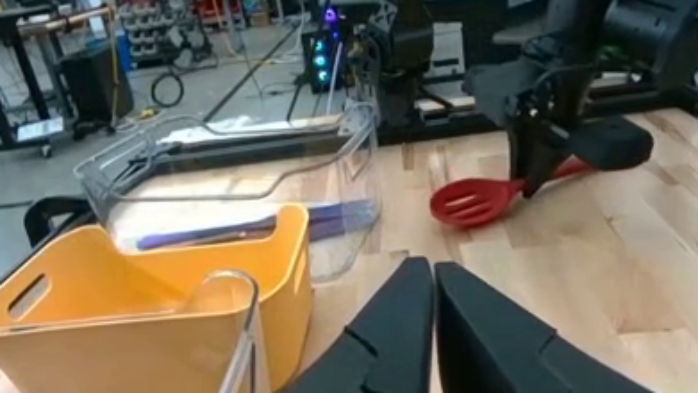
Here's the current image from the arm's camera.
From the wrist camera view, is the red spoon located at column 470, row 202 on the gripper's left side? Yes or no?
No

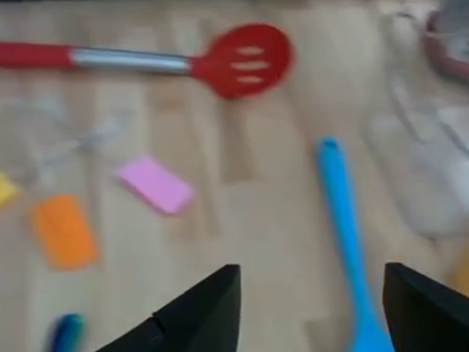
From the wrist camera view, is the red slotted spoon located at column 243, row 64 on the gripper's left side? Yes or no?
Yes

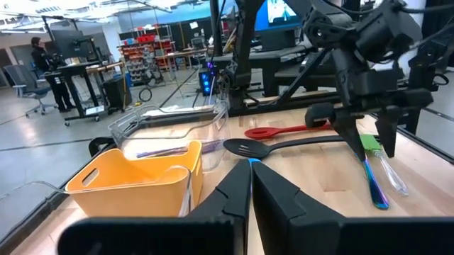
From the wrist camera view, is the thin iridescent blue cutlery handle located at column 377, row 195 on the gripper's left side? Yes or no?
No

